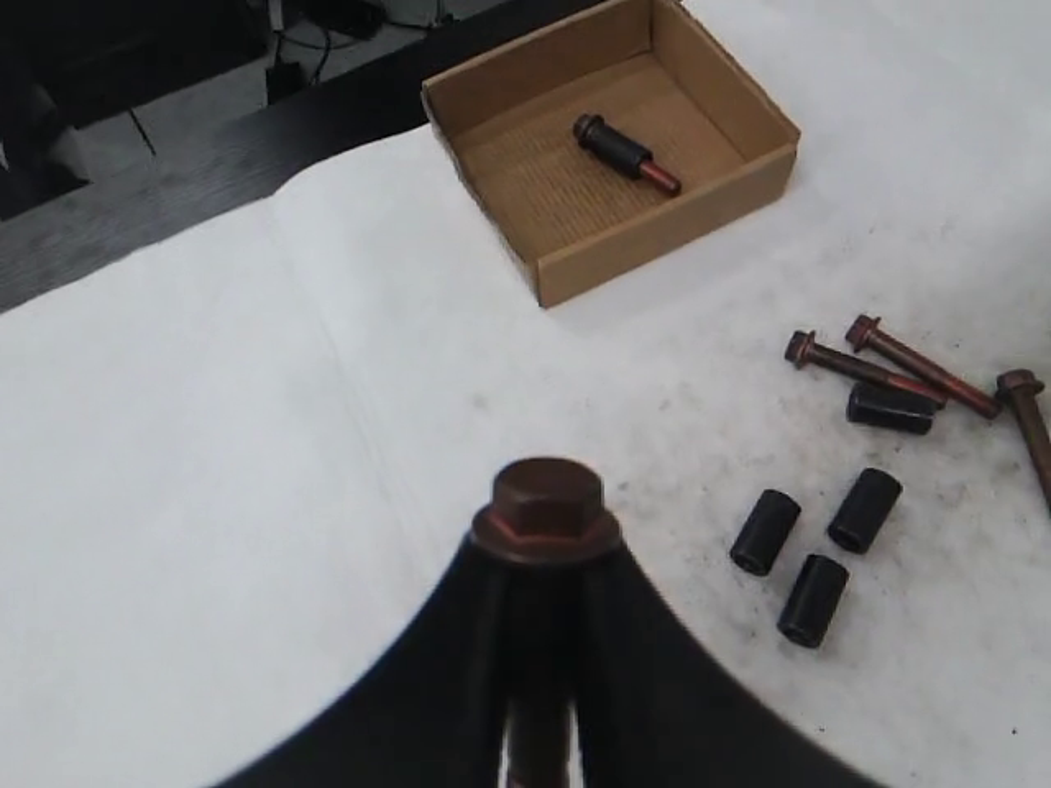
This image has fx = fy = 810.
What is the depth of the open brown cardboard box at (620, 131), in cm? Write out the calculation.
Real size: about 16.5 cm
Opposite edges: (476, 200), (746, 72)
Size in pixels = sqrt((746 - 476)^2 + (200 - 72)^2) = 299 px
Depth = focal length * real size / size in pixels = 810 * 16.5 / 299 = 44.7 cm
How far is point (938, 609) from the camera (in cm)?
33.4
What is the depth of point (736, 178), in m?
0.410
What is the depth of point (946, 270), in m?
0.417
